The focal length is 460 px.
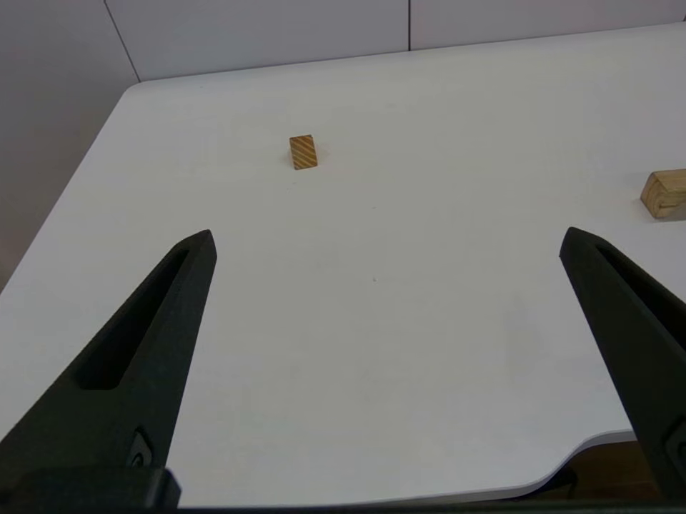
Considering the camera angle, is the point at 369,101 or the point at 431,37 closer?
the point at 369,101

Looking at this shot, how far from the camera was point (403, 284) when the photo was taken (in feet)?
1.20

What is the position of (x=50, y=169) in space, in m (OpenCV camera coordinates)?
(-0.497, -0.149, 0.800)

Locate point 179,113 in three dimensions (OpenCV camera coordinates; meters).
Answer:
(-0.209, -0.183, 0.599)

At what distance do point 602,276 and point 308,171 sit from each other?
404 mm

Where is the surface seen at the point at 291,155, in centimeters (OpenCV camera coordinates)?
(-5.5, -11.0, 50.8)

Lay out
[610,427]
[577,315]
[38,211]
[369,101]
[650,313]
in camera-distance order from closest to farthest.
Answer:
[650,313] < [610,427] < [577,315] < [369,101] < [38,211]

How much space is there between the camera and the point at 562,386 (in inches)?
11.45

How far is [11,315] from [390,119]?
0.42 meters

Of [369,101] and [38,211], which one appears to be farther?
[38,211]

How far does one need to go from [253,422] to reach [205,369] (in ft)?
0.19

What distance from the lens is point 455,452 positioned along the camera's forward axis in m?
0.27

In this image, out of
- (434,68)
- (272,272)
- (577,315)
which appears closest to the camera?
(577,315)

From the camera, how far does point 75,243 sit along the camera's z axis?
1.450 ft

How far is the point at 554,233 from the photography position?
38.6 centimetres

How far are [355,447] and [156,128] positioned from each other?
470 millimetres

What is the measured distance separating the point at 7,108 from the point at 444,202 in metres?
0.69

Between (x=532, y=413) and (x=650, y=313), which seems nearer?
(x=650, y=313)

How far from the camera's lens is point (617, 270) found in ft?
0.34

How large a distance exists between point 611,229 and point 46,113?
787 mm

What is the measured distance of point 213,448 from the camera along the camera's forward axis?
0.948 feet

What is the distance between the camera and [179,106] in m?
0.61

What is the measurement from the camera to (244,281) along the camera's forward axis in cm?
38.5
